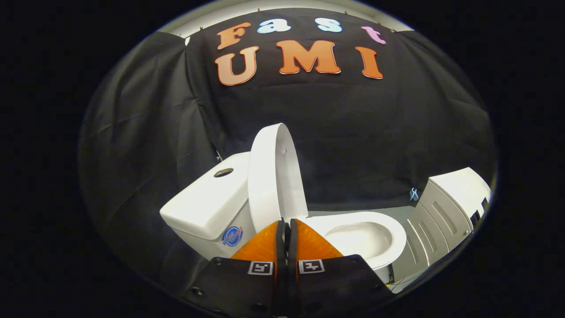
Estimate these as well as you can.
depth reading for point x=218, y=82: 76.7cm
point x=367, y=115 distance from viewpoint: 77.2cm
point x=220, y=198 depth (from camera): 19.3cm
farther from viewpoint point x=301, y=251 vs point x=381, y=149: point x=381, y=149
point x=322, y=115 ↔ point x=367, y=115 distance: 30.4cm
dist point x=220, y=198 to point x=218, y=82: 98.7cm
